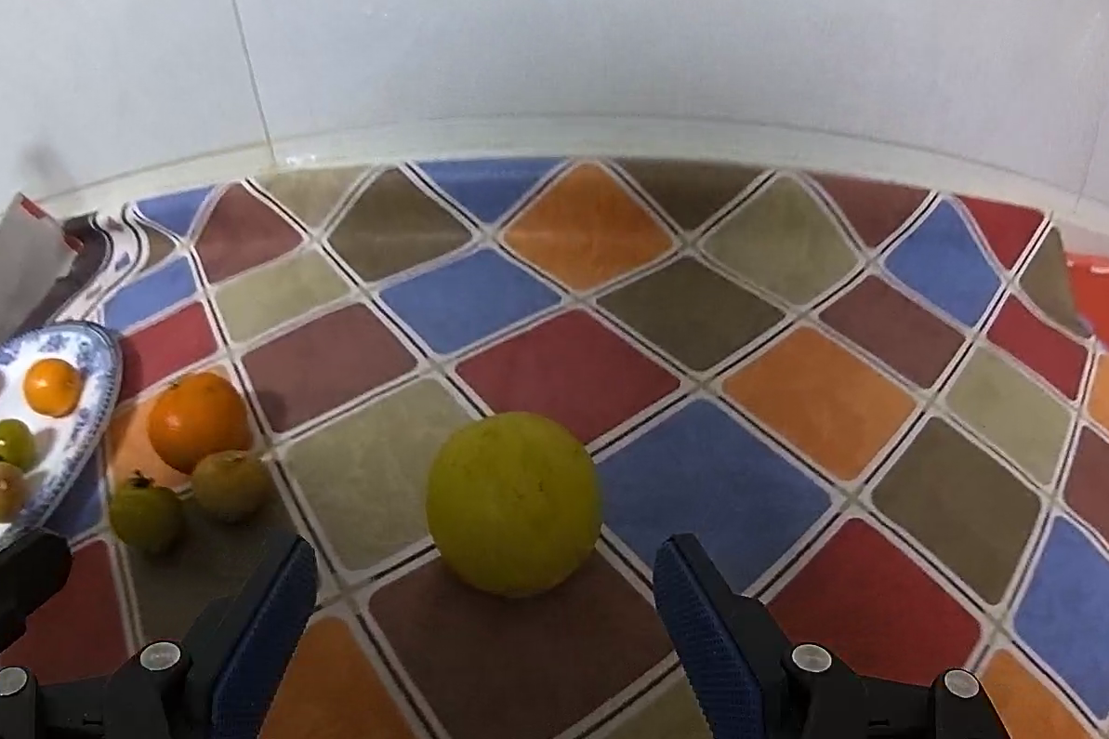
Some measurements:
Input: After a top-bottom mirror of this image, would the part of the plate at x=92, y=415 sit in the right or left half?
Output: left
Input: If the plate at x=92, y=415 were dragged vertically to the bottom of the photo, would the bottom-left quarter contain it?
Output: yes
